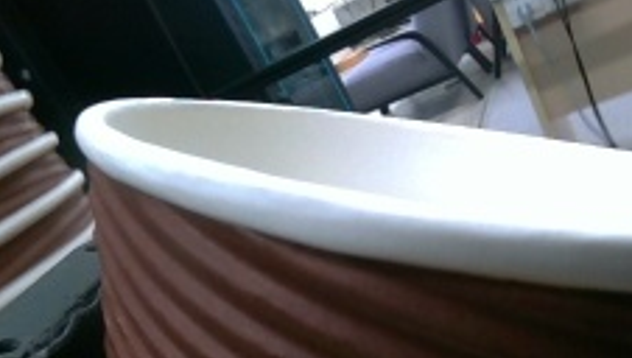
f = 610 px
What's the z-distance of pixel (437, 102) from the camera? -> Close to 381.0 cm.
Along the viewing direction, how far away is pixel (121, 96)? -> The camera is 156.6 cm from pixel (121, 96).
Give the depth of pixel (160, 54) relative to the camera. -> Around 152.6 cm.
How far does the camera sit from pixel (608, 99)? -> That's 152.9 cm.
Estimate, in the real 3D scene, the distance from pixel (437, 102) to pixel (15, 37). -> ~278.6 cm
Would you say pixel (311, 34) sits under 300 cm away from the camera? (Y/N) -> Y
